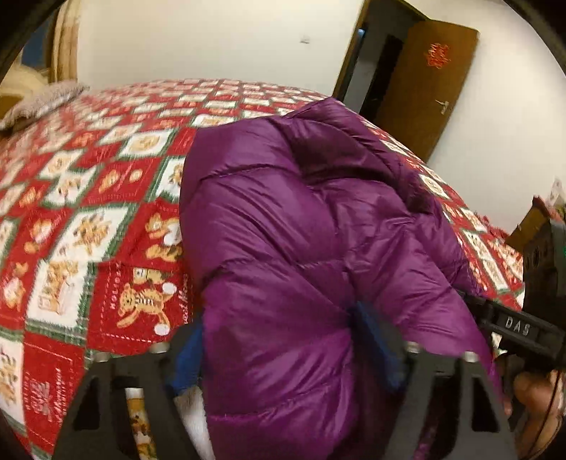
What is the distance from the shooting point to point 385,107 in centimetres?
218.6

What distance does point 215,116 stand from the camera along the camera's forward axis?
39.4 cm

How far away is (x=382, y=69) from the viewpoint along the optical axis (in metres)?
2.856

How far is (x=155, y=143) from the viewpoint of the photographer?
27.3cm

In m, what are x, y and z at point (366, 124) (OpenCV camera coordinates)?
(0.296, -0.382, 0.681)

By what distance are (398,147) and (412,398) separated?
69.1 cm

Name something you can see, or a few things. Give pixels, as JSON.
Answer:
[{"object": "grey striped pillow", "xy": [39, 102]}, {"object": "red-and-green teddy-bear quilt", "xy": [86, 227]}]

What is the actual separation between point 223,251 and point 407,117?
2.600 m

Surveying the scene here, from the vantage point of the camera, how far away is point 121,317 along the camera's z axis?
0.363ft

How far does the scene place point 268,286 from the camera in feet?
0.309

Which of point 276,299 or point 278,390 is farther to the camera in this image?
point 276,299

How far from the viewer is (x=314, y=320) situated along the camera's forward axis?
0.096 metres

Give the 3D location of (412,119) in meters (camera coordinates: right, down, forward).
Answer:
(1.378, -1.209, 1.842)

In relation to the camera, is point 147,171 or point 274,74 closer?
point 147,171

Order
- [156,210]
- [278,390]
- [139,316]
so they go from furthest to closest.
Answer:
[156,210], [139,316], [278,390]

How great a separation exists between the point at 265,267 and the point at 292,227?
27 mm

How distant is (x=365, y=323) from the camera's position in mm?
87

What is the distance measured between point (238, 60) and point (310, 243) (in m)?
2.069
